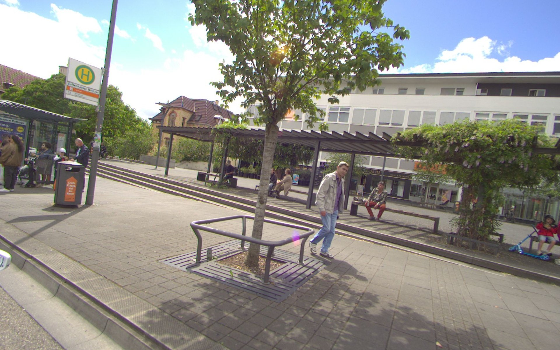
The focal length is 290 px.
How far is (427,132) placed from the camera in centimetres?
752

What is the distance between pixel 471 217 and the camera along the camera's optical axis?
23.5 ft

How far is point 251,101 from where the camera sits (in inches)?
172

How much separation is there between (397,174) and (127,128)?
27.1 metres

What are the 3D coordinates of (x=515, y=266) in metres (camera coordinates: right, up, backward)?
(4.59, -1.58, -5.64)

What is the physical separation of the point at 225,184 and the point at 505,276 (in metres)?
10.3

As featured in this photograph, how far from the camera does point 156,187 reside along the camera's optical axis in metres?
13.0

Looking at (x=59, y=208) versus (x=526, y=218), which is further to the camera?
(x=526, y=218)

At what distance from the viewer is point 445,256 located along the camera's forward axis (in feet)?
20.5

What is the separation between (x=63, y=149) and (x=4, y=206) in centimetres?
398

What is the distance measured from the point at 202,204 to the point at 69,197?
415cm

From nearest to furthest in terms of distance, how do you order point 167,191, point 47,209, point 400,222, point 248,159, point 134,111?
point 47,209 → point 400,222 → point 167,191 → point 248,159 → point 134,111

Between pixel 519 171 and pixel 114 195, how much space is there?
466 inches

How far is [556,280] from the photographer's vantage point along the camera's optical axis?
202 inches

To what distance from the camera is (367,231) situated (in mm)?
7362

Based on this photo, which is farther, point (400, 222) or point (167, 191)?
point (167, 191)

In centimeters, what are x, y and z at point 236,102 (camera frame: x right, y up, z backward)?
(-76, 129, -482)

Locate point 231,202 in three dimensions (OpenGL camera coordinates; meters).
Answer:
(-1.77, -0.67, -10.21)

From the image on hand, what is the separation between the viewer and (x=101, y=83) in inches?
289

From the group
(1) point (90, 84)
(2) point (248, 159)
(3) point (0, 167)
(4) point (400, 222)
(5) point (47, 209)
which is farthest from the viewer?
(2) point (248, 159)

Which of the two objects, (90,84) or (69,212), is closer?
(69,212)

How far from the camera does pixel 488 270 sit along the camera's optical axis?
564 cm

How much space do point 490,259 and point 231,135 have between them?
33.3 feet
